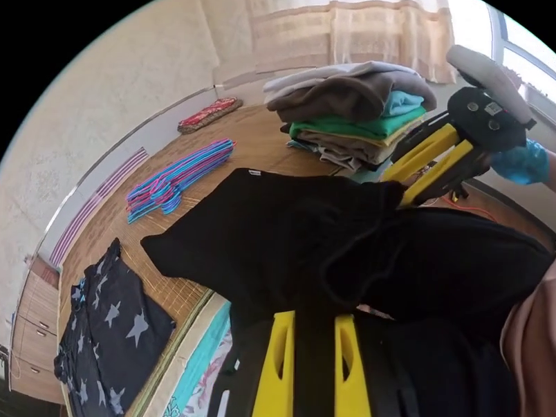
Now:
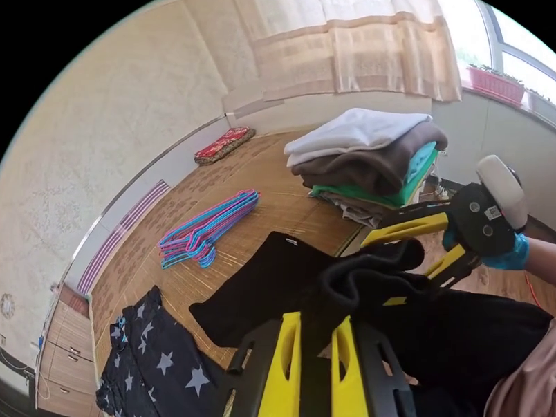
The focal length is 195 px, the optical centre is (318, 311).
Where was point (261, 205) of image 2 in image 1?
[236, 155]
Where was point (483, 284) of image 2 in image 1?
hidden
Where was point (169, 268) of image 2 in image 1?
[134, 222]
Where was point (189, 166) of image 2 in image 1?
[171, 135]
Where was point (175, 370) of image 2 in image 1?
[120, 320]
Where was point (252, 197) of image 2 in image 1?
[226, 144]
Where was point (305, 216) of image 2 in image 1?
[279, 161]
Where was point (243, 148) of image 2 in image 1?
[227, 117]
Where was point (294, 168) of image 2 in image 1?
[270, 103]
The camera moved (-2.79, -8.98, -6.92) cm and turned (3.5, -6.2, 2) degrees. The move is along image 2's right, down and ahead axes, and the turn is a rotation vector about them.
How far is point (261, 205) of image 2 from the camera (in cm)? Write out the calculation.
In image 1: (236, 155)
Lens distortion: too large to triangulate
Depth ≈ 59.6 cm
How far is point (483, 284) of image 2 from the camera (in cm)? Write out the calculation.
In image 1: hidden, so can't triangulate
Depth ≈ 78.3 cm
